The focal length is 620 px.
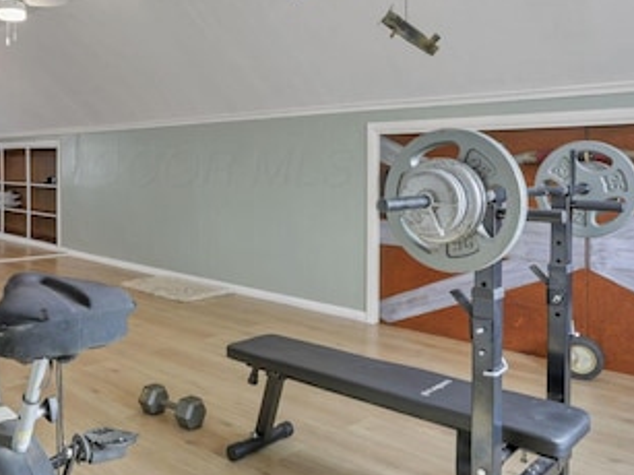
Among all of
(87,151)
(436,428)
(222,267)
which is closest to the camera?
(436,428)

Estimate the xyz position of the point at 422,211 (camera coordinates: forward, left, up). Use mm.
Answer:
(1902, -299, 84)

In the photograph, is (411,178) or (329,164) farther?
(329,164)

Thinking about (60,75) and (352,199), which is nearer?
(352,199)

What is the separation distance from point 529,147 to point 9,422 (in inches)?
152

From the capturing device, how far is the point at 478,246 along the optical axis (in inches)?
72.6

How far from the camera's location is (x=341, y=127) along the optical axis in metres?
5.23

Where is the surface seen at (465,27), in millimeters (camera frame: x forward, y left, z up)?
(3970, -918, 1333)

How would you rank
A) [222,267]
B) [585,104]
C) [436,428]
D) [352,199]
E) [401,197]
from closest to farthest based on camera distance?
[401,197] → [436,428] → [585,104] → [352,199] → [222,267]

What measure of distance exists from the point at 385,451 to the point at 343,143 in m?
2.84

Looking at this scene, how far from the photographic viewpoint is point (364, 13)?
419 centimetres

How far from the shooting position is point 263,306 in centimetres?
565

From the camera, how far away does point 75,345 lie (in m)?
1.24

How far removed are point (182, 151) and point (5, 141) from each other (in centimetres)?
470

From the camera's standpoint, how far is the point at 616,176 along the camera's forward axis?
298 cm

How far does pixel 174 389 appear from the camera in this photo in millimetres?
3561

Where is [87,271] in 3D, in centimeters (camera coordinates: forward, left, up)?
(715, 274, -41)

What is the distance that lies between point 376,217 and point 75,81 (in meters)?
3.97

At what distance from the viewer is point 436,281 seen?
492 cm

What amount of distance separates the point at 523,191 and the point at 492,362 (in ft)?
1.67

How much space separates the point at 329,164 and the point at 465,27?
1.74 metres

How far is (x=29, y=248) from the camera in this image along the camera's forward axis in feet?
28.6
